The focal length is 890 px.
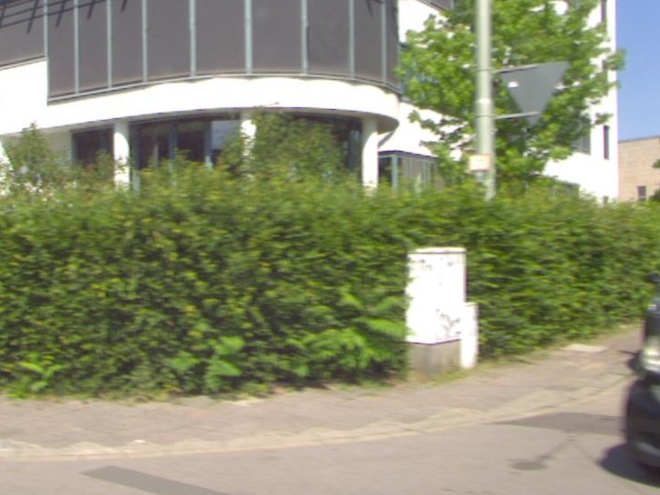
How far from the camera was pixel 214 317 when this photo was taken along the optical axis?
28.0ft

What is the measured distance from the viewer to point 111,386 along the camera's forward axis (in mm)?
8488

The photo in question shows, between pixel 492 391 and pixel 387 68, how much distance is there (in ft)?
36.3

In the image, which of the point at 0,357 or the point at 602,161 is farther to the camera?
the point at 602,161

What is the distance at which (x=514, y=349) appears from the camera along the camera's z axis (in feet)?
37.8

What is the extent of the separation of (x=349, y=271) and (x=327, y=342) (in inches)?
31.0

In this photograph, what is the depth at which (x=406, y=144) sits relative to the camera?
26887mm

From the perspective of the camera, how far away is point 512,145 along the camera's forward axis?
1731 centimetres

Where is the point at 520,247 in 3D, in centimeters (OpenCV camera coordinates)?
(221, -1, 1116)

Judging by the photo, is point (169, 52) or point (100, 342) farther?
point (169, 52)

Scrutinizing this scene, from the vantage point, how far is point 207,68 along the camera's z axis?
17.3m

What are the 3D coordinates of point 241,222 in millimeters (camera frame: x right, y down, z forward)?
(-860, -231, 8630)

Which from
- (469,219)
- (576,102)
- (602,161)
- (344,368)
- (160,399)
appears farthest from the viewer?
(602,161)

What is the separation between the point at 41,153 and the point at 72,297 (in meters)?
7.16

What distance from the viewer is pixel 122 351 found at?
8430 millimetres

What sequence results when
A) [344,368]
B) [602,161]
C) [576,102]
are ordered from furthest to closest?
[602,161] → [576,102] → [344,368]

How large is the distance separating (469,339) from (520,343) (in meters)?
1.27

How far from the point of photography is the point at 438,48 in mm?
16797

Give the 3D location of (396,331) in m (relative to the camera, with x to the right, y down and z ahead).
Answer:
(0.64, 0.81, 9.25)

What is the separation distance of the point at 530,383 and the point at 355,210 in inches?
102

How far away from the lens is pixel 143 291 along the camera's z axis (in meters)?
8.38

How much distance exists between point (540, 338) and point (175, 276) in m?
5.56

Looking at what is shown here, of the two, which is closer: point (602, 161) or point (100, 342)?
point (100, 342)
